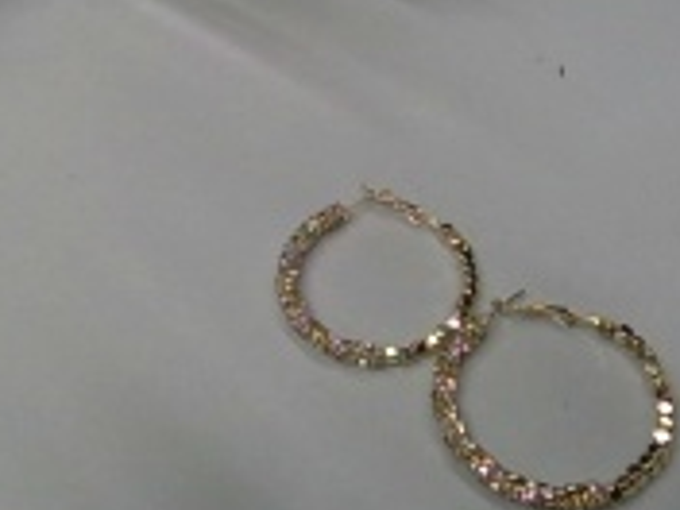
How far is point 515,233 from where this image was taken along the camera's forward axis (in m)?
0.190

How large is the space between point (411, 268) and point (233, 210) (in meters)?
0.046

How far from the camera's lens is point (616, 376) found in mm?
167

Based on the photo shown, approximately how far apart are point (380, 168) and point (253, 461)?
0.257ft

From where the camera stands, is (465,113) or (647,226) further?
(465,113)

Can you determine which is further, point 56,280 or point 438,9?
point 438,9

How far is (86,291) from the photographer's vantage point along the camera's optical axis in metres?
0.192

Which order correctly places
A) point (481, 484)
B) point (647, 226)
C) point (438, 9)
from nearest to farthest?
point (481, 484) < point (647, 226) < point (438, 9)

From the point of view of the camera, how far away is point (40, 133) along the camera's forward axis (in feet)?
0.745

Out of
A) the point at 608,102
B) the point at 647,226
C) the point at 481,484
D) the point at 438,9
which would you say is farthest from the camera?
the point at 438,9

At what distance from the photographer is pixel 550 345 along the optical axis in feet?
0.565

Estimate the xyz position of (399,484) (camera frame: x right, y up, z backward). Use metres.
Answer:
(0.010, -0.042, -0.159)

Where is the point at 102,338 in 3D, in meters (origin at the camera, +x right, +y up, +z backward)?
(-0.053, -0.019, -0.184)

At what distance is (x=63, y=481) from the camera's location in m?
0.165

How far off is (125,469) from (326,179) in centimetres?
8.2

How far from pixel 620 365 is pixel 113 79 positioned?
0.154 metres

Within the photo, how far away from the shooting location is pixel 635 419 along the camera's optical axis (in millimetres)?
162

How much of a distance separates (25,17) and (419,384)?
0.596 feet

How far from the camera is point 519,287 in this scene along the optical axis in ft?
0.593

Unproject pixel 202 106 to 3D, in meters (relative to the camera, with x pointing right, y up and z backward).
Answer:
(-0.038, 0.041, -0.226)

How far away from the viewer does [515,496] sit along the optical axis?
6.09 inches

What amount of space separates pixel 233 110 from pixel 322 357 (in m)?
0.081

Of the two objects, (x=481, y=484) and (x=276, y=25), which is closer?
(x=481, y=484)
